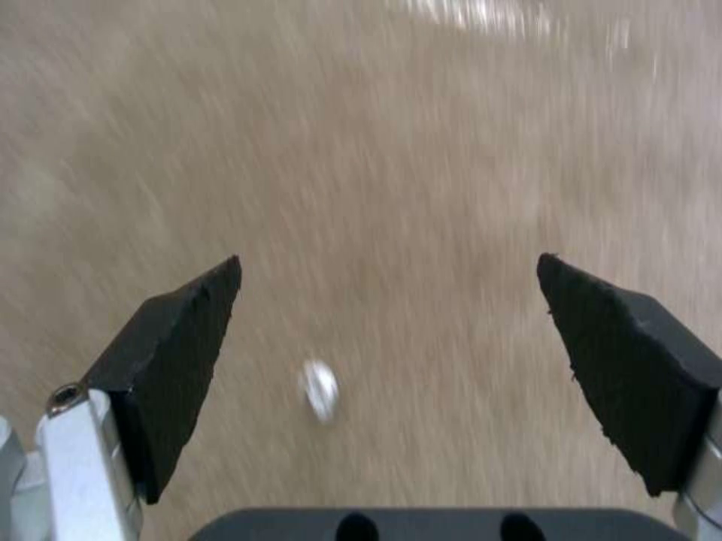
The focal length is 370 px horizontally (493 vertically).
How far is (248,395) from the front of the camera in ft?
1.039

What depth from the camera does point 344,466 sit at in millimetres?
298

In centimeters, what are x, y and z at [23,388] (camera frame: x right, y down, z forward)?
(-29.2, 7.4, 32.0)

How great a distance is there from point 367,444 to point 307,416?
0.054 metres

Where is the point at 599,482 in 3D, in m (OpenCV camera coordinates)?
(0.197, 0.128, 0.301)

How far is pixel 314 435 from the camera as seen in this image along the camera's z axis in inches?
12.12

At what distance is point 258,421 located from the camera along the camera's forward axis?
31.2cm

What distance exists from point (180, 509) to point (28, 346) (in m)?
0.186

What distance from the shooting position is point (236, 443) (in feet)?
1.007

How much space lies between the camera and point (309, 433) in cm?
30.8

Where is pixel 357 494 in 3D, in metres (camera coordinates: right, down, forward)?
(-0.002, 0.131, 0.292)

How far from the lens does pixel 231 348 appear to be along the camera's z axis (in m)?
0.323

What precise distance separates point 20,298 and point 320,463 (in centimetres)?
30.4

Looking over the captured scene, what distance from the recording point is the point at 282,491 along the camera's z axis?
11.61 inches

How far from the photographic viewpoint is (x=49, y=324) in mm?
334

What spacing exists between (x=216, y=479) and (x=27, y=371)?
0.618 feet
